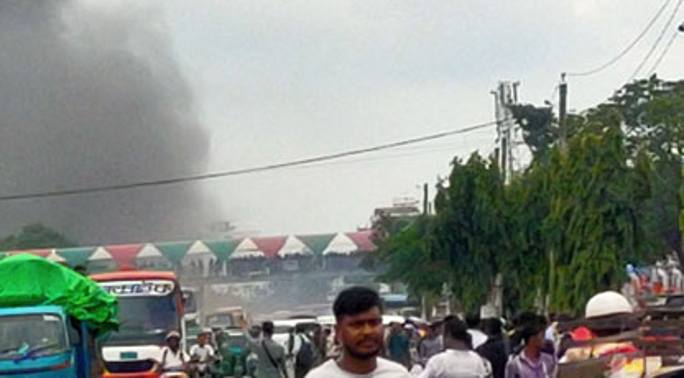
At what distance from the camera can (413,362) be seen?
43882 mm

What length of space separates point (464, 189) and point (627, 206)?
1326cm

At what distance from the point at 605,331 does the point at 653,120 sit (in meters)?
67.7

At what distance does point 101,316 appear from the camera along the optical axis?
35.4m

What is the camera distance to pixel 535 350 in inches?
693

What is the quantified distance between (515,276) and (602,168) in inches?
537

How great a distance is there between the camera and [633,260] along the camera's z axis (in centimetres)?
4415

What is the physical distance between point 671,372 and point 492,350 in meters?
10.5

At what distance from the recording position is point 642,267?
151 ft

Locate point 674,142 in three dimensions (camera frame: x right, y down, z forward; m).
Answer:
(10.93, -1.54, 69.81)

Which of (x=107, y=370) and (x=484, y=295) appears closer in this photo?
(x=107, y=370)

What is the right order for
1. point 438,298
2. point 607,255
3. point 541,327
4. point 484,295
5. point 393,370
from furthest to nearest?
point 438,298, point 484,295, point 607,255, point 541,327, point 393,370

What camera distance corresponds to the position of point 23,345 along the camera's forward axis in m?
32.9

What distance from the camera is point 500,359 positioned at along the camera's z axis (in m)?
20.9

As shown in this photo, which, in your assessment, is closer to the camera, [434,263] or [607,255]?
[607,255]

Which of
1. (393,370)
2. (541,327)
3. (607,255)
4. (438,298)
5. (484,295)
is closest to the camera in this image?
(393,370)

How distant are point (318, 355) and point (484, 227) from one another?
826 cm

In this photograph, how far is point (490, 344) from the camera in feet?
68.0

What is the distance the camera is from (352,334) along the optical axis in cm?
829

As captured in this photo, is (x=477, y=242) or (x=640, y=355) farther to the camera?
(x=477, y=242)

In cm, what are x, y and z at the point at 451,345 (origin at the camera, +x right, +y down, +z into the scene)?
(88, 126, 1694)

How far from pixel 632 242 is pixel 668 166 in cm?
940

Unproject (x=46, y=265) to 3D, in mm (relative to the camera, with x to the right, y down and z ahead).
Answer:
(-4881, 1263, 34684)
